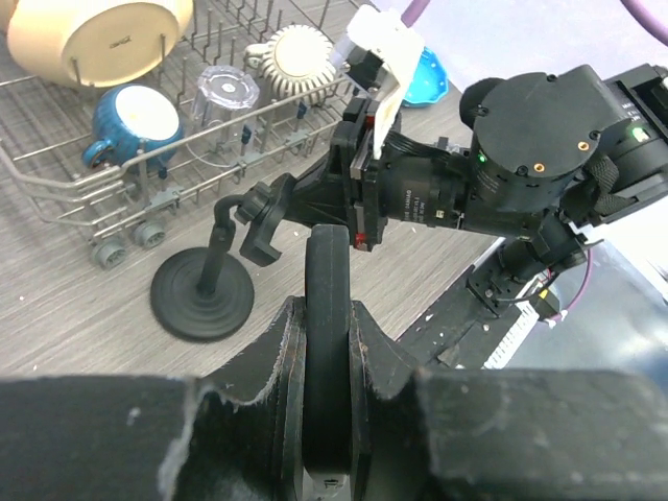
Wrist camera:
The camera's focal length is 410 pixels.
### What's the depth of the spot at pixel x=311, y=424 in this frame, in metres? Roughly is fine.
Around 0.10 m.

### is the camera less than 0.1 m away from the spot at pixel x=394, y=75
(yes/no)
No.

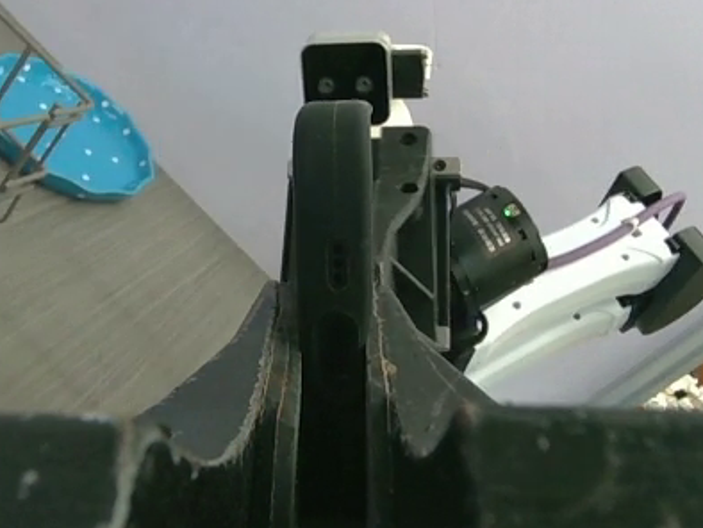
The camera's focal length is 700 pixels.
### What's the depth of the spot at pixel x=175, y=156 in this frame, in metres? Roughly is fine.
Around 0.85 m.

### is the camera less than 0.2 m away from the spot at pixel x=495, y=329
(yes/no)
No.

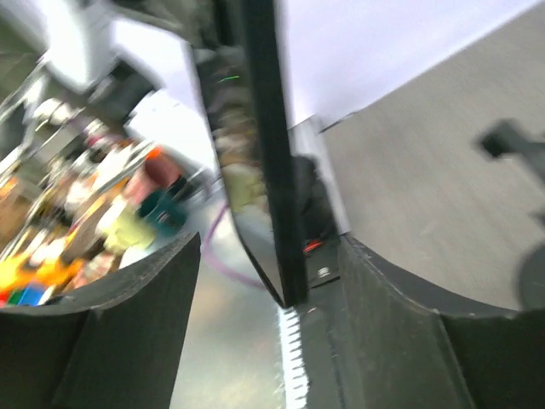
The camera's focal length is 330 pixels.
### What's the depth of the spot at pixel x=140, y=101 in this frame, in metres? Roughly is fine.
Around 0.45 m.

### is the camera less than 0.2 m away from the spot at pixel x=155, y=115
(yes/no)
No.

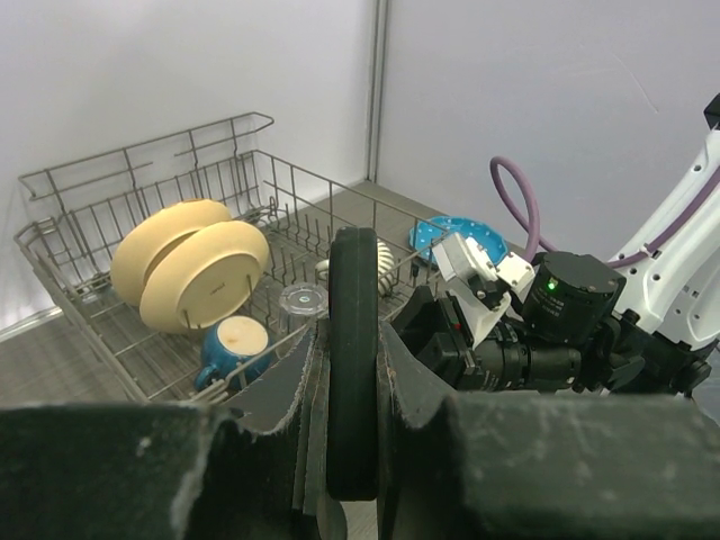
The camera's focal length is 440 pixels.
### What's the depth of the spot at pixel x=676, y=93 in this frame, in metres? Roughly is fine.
Around 0.67 m.

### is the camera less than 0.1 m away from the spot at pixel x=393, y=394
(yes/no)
Yes.

